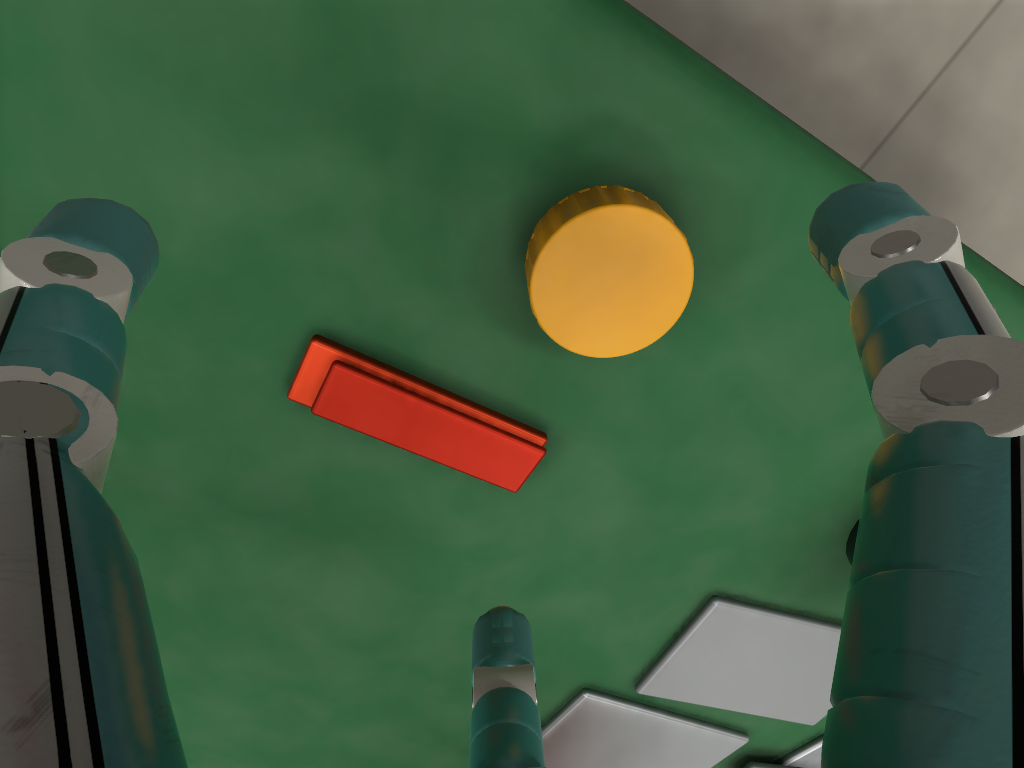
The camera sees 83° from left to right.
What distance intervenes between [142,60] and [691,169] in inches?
6.49

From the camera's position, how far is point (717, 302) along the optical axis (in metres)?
0.212

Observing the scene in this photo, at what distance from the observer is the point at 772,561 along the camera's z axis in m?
0.291

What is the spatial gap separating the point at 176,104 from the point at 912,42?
1148mm

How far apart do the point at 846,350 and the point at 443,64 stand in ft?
0.587

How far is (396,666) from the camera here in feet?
1.067

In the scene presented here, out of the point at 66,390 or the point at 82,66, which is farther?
the point at 82,66

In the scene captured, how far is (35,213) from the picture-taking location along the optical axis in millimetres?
185

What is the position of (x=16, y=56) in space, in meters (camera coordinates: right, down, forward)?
(-0.138, -0.091, 0.162)

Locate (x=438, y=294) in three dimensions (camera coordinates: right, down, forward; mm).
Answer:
(-26, -32, 206)

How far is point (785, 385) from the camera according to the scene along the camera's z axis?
9.19 inches

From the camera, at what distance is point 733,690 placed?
0.342 meters

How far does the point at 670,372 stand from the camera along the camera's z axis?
228 mm

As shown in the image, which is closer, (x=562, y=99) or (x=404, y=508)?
(x=562, y=99)

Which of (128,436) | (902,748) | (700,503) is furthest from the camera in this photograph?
(700,503)

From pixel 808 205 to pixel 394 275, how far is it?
0.465 ft

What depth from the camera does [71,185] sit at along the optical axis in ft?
0.594

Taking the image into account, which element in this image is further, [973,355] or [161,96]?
[161,96]

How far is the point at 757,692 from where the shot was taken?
345mm

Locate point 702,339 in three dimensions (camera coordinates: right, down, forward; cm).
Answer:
(7.2, -1.7, 22.0)

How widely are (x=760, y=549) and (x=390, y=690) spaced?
222 mm

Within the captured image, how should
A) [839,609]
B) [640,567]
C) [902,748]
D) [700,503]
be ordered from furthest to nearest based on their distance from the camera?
[839,609]
[640,567]
[700,503]
[902,748]

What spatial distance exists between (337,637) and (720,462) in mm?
216
